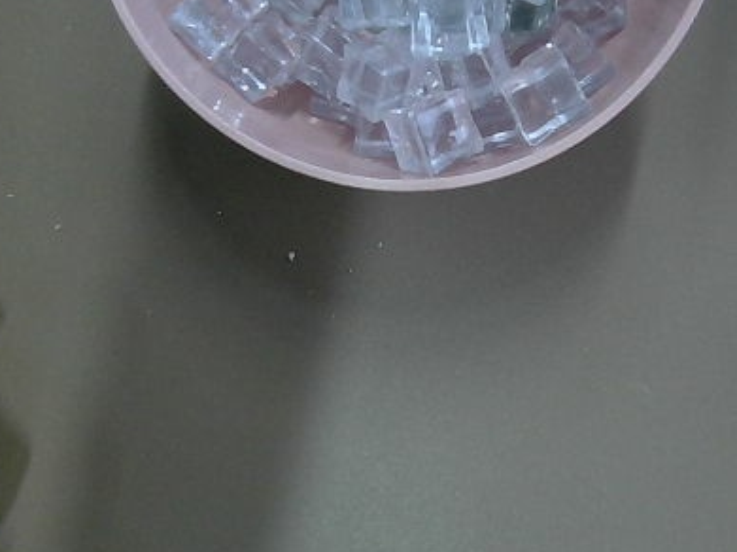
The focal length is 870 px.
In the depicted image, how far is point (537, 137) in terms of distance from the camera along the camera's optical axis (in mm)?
281

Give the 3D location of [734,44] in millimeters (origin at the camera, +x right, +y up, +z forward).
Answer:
(149, 95, 342)

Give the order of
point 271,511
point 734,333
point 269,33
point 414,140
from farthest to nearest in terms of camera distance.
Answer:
point 271,511 > point 734,333 > point 269,33 > point 414,140

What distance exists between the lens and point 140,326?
14.77 inches

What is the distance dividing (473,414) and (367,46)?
0.523 ft

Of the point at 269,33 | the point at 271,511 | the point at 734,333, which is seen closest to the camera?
the point at 269,33

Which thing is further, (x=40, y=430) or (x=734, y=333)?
(x=40, y=430)

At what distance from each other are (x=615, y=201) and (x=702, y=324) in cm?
6.2

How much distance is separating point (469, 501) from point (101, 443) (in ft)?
0.510

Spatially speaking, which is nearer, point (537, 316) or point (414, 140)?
point (414, 140)

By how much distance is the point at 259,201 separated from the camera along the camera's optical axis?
0.367 metres

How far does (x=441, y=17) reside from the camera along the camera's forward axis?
26.9cm

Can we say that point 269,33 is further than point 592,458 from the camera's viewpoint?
No

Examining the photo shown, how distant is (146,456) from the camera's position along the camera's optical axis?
0.377 metres

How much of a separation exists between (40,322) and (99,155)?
2.89 inches

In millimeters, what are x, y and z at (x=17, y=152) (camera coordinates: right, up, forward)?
(-144, 52, 377)

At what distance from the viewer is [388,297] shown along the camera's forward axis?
0.363 metres

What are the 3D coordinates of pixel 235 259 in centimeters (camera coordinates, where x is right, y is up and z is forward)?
(-5.5, 0.7, 37.0)

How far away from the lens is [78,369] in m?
0.379

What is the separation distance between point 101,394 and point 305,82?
161 millimetres

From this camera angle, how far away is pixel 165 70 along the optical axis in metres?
0.273

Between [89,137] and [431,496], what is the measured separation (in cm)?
20.6

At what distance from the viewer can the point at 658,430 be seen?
0.354 m
